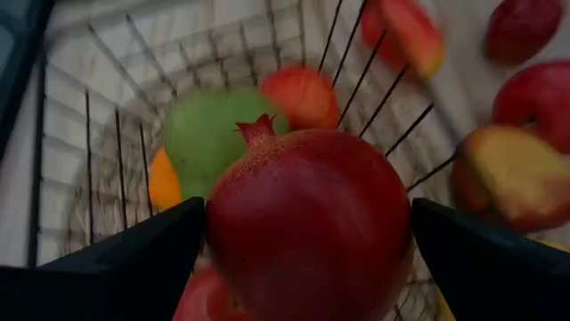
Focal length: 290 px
Prompt: Counting items across the picture from one side, which side, left or right, should you count from for the dark-red fruit located at column 307, row 223 to be counted after the green pear?
Response: left

Prompt: If the frame were rotated by two half-turns, where would the green pear sit relative to the dark-red fruit located at column 307, row 223, right or left?
Response: left

Prompt: Measuring in pixels up from the bottom edge of the photo, is the green pear at a greater height than the dark-red fruit located at column 307, row 223?
Response: yes

